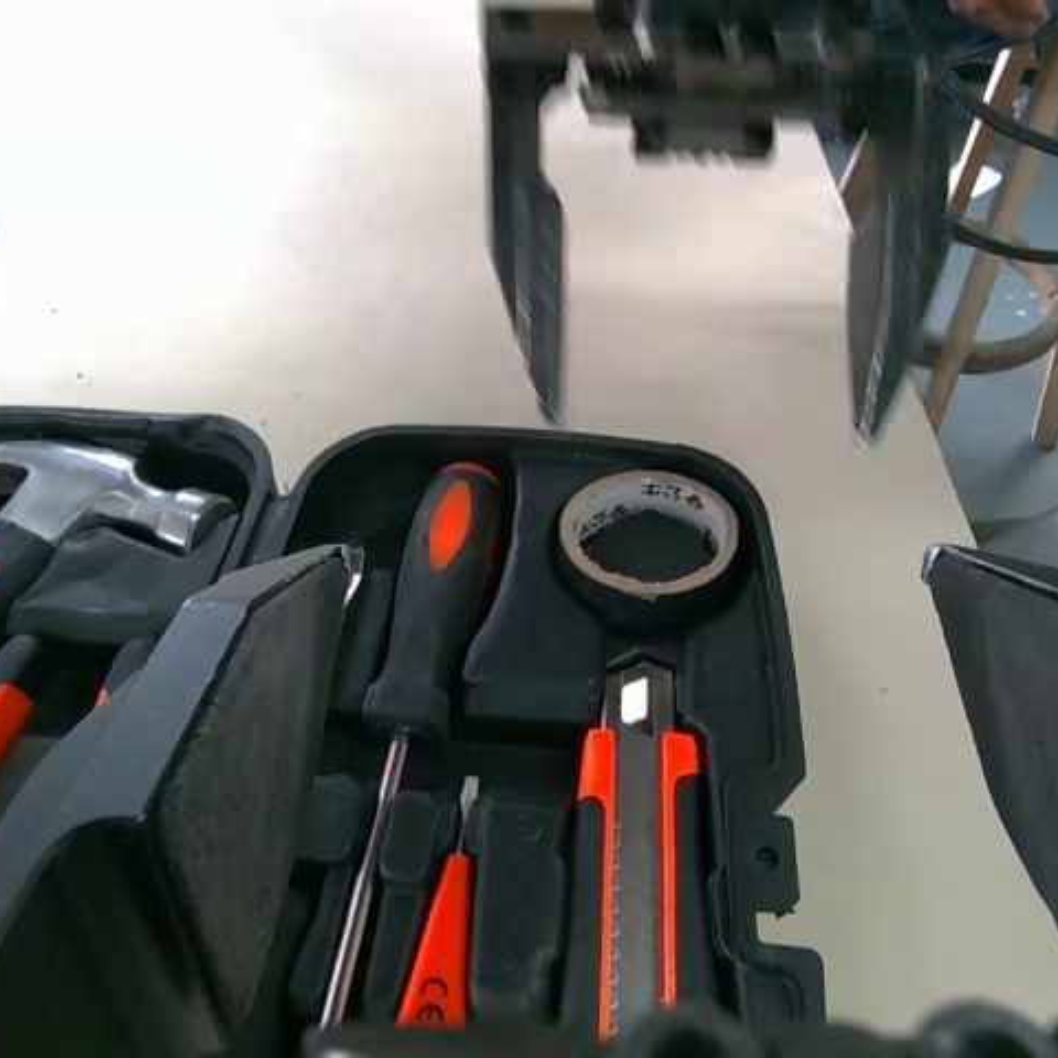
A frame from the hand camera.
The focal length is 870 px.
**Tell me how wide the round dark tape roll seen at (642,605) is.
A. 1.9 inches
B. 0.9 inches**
A

